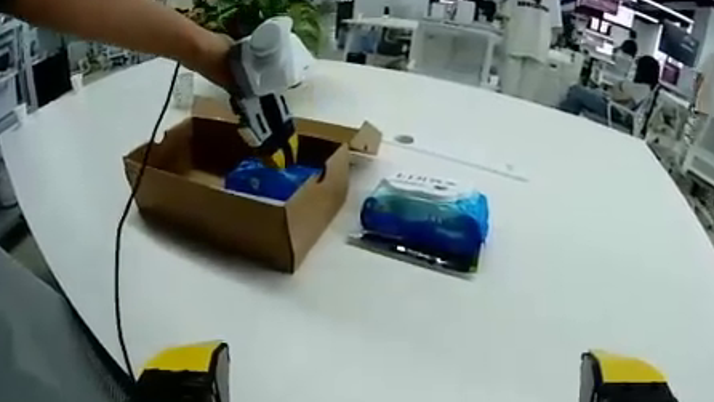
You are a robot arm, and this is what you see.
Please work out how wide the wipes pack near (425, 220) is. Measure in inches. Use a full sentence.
For the wipes pack near (425, 220), the width is 3.5 inches.
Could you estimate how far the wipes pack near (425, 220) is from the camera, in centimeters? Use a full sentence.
Along the camera's viewing axis, the wipes pack near (425, 220) is 38.0 centimeters out.
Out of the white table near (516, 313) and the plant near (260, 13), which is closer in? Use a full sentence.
In the depth comparison of the white table near (516, 313) and the plant near (260, 13), the closer one is the white table.
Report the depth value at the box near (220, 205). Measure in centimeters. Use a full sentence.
The box near (220, 205) sits 32.7 centimeters from the camera.
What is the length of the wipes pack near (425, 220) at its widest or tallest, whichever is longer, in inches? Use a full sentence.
Based on the photo, the length of the wipes pack near (425, 220) is estimated at 5.6 inches.
